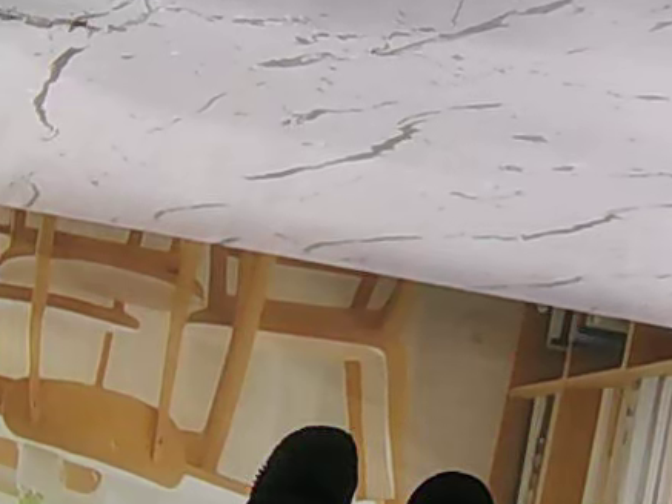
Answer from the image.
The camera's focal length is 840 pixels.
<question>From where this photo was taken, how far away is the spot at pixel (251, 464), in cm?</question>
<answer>It's about 60.9 cm away.</answer>
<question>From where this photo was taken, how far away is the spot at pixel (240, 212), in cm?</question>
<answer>It's about 42.5 cm away.</answer>
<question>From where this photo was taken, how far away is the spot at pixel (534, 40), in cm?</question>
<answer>It's about 16.7 cm away.</answer>
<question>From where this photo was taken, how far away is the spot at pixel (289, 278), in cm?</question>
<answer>It's about 58.2 cm away.</answer>
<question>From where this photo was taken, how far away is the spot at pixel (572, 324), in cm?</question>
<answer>It's about 51.4 cm away.</answer>
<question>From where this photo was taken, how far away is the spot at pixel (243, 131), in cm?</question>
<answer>It's about 28.2 cm away.</answer>
